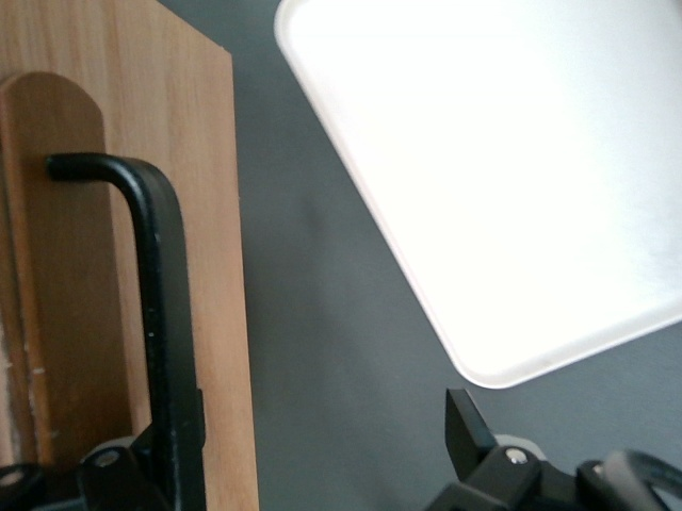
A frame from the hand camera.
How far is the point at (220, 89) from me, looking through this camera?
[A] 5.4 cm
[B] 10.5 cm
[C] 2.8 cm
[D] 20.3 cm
D
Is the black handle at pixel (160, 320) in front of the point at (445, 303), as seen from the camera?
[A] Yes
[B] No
A
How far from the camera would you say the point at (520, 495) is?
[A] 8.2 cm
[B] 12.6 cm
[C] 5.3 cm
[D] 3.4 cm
A
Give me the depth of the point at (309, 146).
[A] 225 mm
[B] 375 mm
B
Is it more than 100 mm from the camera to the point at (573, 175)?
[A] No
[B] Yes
B
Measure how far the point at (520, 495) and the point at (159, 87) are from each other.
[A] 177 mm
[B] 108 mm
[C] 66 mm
A
